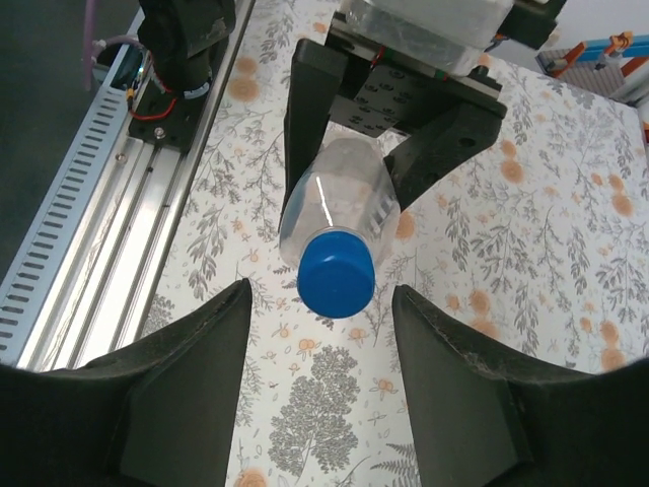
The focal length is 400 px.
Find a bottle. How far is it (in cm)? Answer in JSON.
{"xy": [341, 212], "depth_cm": 17.7}
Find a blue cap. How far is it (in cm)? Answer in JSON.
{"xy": [337, 278], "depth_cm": 14.8}
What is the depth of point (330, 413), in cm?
40.8
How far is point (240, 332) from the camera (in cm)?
13.2
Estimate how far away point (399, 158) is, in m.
0.229
